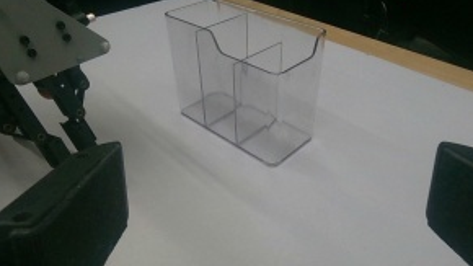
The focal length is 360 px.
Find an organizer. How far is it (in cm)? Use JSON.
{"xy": [269, 49], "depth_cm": 29.0}
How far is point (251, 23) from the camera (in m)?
0.313
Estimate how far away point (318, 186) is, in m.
0.276
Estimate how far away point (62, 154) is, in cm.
26.5
